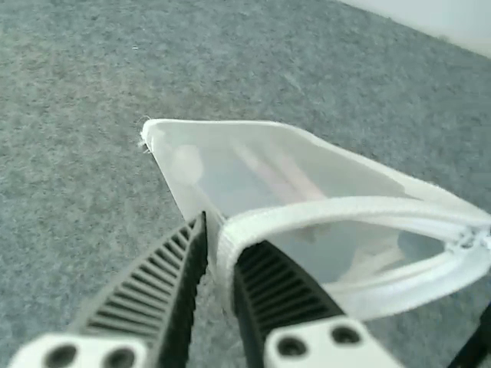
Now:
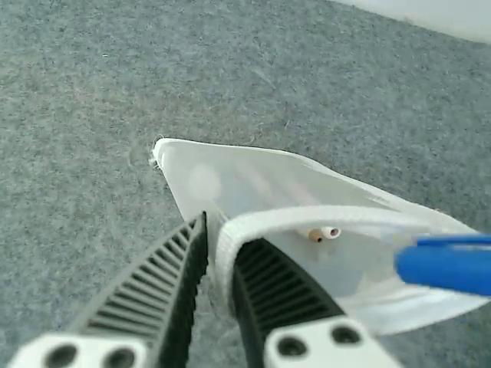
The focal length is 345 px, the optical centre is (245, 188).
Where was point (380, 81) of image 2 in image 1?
[411, 97]
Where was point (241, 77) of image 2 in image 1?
[270, 81]
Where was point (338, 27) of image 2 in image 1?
[373, 38]
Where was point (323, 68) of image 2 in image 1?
[354, 79]
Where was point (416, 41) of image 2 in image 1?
[450, 59]
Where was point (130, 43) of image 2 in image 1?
[162, 37]
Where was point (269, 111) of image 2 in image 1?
[296, 118]
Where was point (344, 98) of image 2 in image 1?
[373, 111]
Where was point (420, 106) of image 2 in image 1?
[451, 126]
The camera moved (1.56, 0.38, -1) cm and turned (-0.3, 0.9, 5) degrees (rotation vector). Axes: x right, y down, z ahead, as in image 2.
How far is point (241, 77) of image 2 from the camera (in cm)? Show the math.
Match in image 1: (270, 81)
Lens distortion: small
With the camera's turn undone = (270, 81) rotated by (0.3, -0.9, -5) degrees = (255, 78)
Parallax in x = 255 - 241 = 14 px
Pixels from centre = 255 - 245 = 10 px
Depth = (focal length · move right - pixels from centre · move ahead) / parallax = (345 · 1.56 - 10 · (-1)) / 14 = (538.2 - (-10)) / 14 = 548.2 / 14 = 39.2 cm
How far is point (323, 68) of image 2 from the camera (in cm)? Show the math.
Match in image 1: (354, 79)
Lens distortion: small
With the camera's turn undone = (354, 79) rotated by (0.3, -0.9, -5) degrees = (338, 69)
Parallax in x = 338 - 323 = 15 px
Pixels from centre = 338 - 245 = 93 px
Depth = (focal length · move right - pixels from centre · move ahead) / parallax = (345 · 1.56 - 93 · (-1)) / 15 = (538.2 - (-93)) / 15 = 631.2 / 15 = 42.1 cm
